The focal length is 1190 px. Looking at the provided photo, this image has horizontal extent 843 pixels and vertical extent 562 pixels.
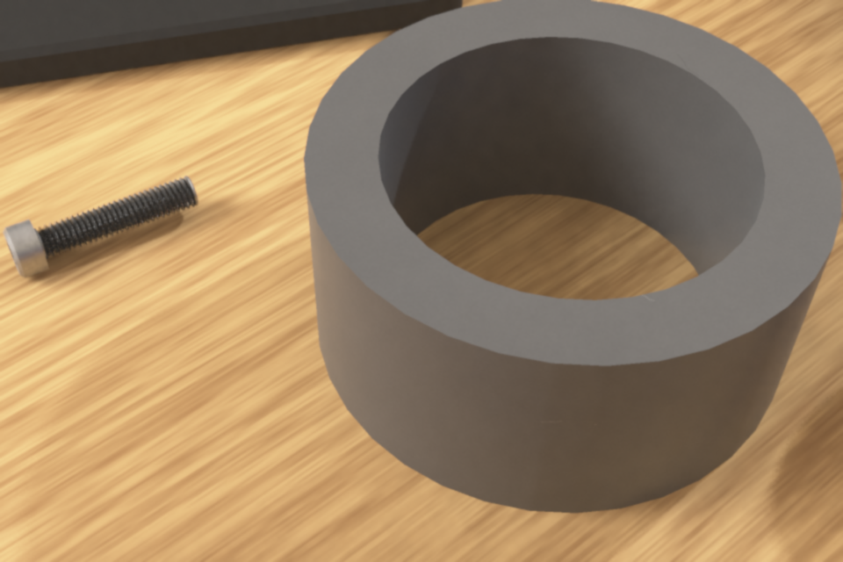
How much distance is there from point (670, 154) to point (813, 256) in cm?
6.0

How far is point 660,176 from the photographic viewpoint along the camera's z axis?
10.88 inches

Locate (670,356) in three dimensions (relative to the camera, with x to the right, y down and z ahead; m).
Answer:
(0.042, 0.013, 0.202)

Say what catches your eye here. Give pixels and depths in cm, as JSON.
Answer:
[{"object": "bolt", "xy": [95, 224], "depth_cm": 27.5}]

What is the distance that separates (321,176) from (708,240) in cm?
9.4

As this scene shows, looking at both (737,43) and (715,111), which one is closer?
(715,111)

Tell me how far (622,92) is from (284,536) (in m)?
0.122

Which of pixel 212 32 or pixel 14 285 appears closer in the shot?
pixel 14 285

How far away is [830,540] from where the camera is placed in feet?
0.764

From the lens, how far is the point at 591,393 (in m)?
0.206

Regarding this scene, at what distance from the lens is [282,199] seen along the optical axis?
0.294m

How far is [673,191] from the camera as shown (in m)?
0.276

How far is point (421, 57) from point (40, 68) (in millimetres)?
119

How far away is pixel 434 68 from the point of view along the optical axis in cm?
25.3

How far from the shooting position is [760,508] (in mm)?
237

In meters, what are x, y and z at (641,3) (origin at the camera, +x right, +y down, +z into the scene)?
(0.065, -0.082, 0.350)

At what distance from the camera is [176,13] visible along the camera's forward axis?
32.4cm

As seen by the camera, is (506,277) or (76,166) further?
(76,166)
